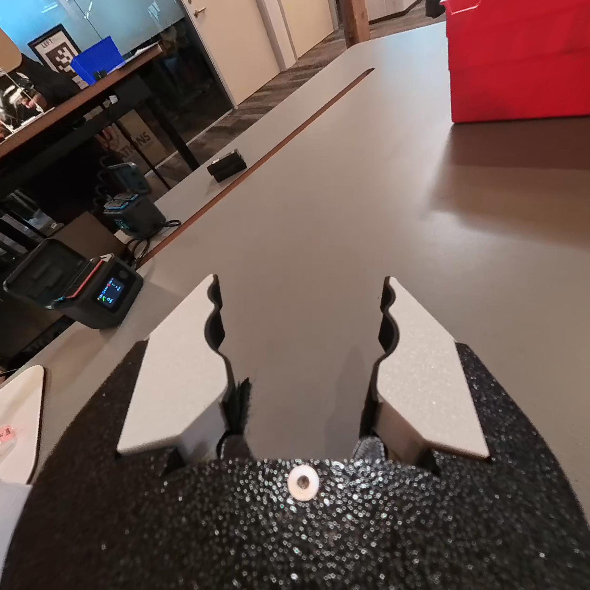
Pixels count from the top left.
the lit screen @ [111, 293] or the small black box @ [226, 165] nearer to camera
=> the lit screen
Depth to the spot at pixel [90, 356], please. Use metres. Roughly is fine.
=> ~0.29 m
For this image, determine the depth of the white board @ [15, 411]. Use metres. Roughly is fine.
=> ~0.28 m
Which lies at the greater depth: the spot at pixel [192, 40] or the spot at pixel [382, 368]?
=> the spot at pixel [192, 40]
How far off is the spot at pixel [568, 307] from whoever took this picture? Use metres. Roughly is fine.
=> ~0.15 m
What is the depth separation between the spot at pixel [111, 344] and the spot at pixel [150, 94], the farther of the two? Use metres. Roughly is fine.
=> ~1.02 m
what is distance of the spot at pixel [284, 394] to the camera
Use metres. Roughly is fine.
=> ~0.18 m
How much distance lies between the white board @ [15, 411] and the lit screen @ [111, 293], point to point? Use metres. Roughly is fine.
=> ~0.15 m
